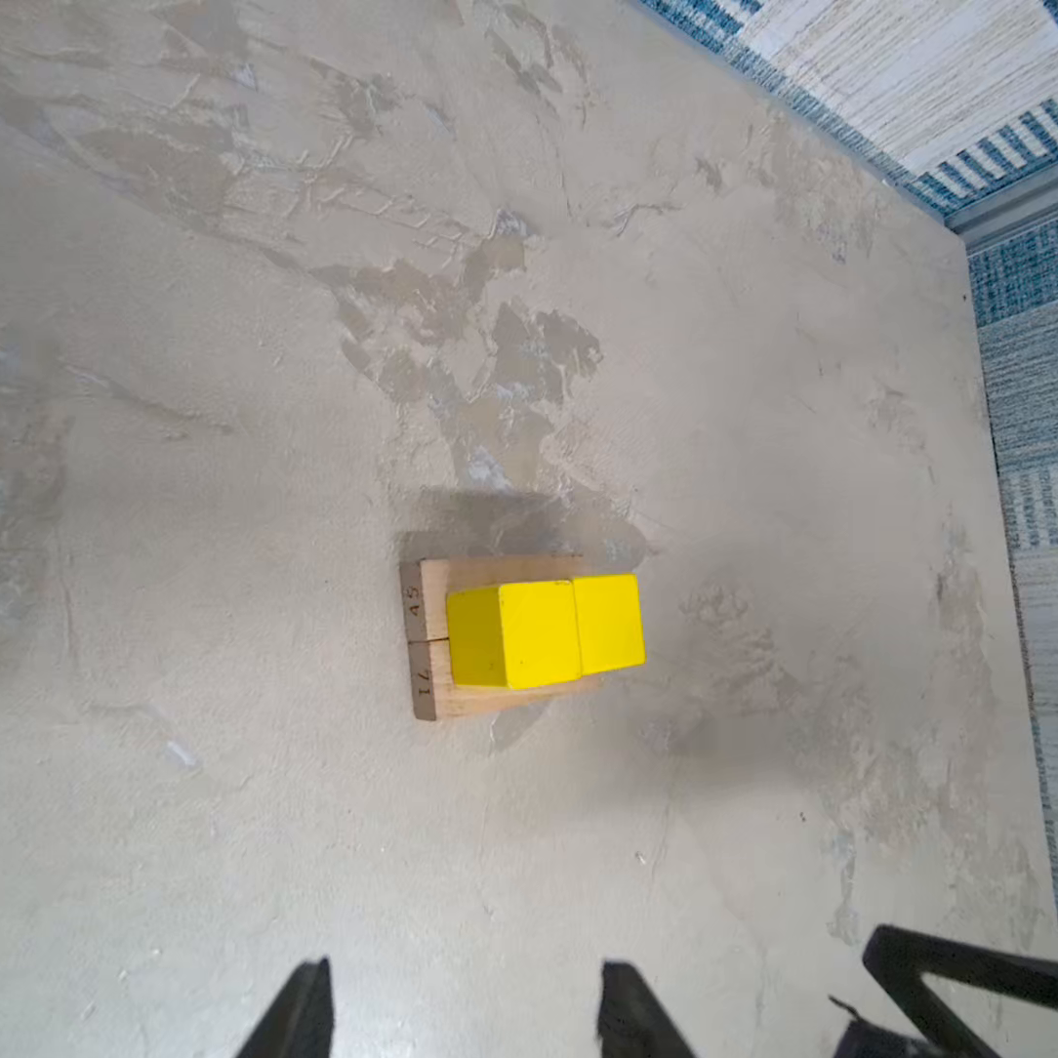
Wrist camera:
The yellow cube at [508, 624] has a width of 1.6 in.
The distance from the camera to the yellow cube at [508, 624] is 7.7 in.
